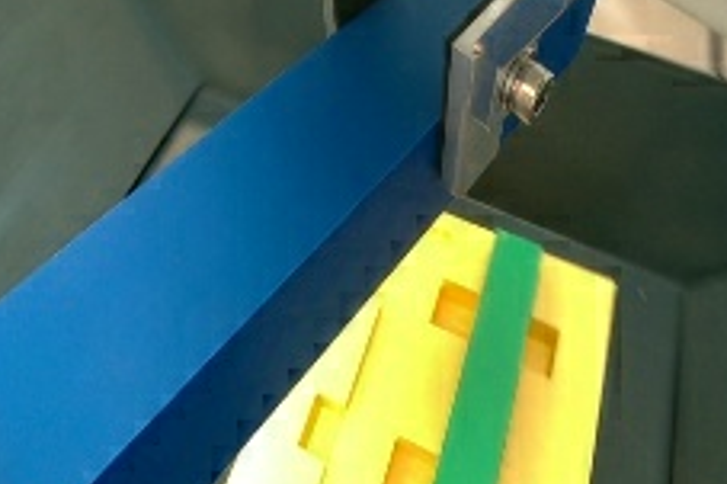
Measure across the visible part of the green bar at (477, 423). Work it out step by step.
Real size: about 3.9 cm
Edge pixels: (449, 418), (508, 430)
Size in pixels = sqrt((508 - 449)^2 + (430 - 418)^2) = 60 px
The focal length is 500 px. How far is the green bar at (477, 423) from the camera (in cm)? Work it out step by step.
Distance = focal length * real size / size in pixels = 500 * 3.9 / 60 = 32.5 cm
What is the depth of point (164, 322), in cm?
10.2
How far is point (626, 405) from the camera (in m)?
0.411
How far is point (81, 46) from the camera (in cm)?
50.4
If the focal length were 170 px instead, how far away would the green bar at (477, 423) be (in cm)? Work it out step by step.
Distance = focal length * real size / size in pixels = 170 * 3.9 / 60 = 11.1 cm
